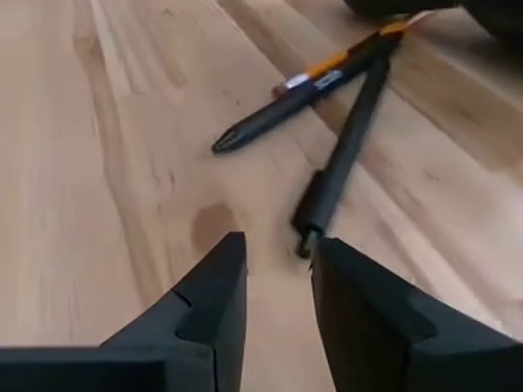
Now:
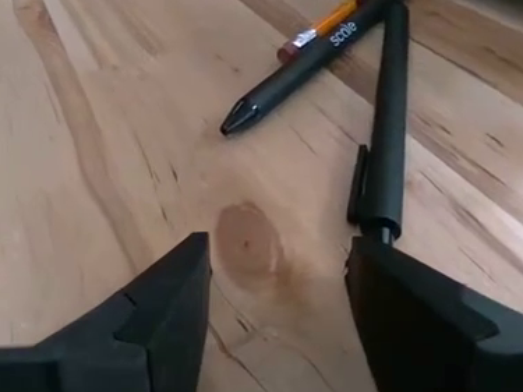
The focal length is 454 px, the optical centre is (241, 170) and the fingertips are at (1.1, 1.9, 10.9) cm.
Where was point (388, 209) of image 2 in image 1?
[319, 218]
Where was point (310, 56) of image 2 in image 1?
[296, 96]
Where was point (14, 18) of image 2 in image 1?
[73, 48]
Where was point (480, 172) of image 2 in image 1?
[409, 199]
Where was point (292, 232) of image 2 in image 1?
[251, 231]
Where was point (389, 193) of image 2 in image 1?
[323, 206]
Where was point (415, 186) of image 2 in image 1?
[355, 206]
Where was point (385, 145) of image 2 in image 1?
[334, 171]
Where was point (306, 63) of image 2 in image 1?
[291, 102]
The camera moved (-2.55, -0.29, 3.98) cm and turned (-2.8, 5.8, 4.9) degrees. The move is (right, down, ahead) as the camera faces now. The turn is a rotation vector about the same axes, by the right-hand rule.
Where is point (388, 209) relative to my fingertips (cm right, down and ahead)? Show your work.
Match in image 1: (319, 218)
Lens distortion: small
With the camera's turn undone = (319, 218) rotated by (2.8, -5.8, -4.9) degrees = (275, 190)
Shift in x = 275 - 388 = -113 px
Pixels from centre = 275 - 241 = 34 px
Depth = (focal length * move right - pixels from centre * move ahead) / shift = (454 * (-2.55) - 34 * 3.98) / (-113) = (-1157.7 - 135.32) / (-113) = -1293.02 / (-113) = 11.4 cm
Right of the camera = (x - centre x) * depth / focal length = (388 - 241) * 11.4 / 454 = 3.7 cm
Down from the camera = (y - centre y) * depth / focal length = (209 - 170) * 11.4 / 454 = 1.0 cm
Offset = (right, down, depth) - fingertips = (3.7, 1.0, 11.4) - (1.1, 1.9, 10.9) = (2.6, -0.9, 0.5) cm
Between the fingers? maybe
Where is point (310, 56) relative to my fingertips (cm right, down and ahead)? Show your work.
Match in image 1: (296, 96)
Lens distortion: small
With the camera's turn undone = (296, 96) rotated by (2.8, -5.8, -4.9) degrees = (243, 71)
Shift in x = 243 - 310 = -67 px
Pixels from centre = 243 - 241 = 2 px
Depth = (focal length * move right - pixels from centre * move ahead) / shift = (454 * (-2.55) - 2 * 3.98) / (-67) = (-1157.7 - 7.96) / (-67) = -1165.66 / (-67) = 17.4 cm
Right of the camera = (x - centre x) * depth / focal length = (310 - 241) * 17.4 / 454 = 2.6 cm
Down from the camera = (y - centre y) * depth / focal length = (56 - 170) * 17.4 / 454 = -4.4 cm
Offset = (right, down, depth) - fingertips = (2.6, -4.4, 17.4) - (1.1, 1.9, 10.9) = (1.5, -6.3, 6.5) cm
Between the fingers? no
